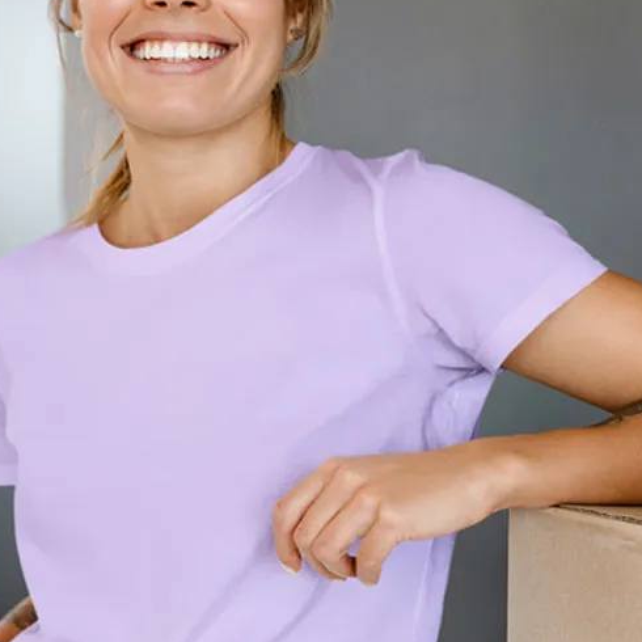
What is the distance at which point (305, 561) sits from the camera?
1.04 metres

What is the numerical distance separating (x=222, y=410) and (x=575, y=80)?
1644 millimetres

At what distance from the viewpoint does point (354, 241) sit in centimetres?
108

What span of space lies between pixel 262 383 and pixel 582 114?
1636 millimetres

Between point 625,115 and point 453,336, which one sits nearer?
point 453,336

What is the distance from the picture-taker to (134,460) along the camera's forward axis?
110 cm

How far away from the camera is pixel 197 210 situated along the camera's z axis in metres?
1.18

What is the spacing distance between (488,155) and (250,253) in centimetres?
151

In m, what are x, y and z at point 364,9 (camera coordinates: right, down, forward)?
(0.06, -0.44, 2.49)

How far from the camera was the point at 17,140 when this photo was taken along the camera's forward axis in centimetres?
305

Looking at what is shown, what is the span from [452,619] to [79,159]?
92cm

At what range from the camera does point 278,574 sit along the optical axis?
1.07 m

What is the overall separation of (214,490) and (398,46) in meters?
1.53

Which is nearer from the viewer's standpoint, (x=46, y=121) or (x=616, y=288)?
(x=616, y=288)

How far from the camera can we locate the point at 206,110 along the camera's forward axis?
114 centimetres

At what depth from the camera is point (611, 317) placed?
3.43ft

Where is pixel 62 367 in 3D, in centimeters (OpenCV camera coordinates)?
(-17, 3, 115)

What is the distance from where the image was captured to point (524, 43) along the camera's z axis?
2582 millimetres

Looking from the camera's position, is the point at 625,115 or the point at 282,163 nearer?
the point at 282,163

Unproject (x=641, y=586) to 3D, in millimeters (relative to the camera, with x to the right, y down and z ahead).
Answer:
(171, 142, 944)

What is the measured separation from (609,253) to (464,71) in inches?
14.0
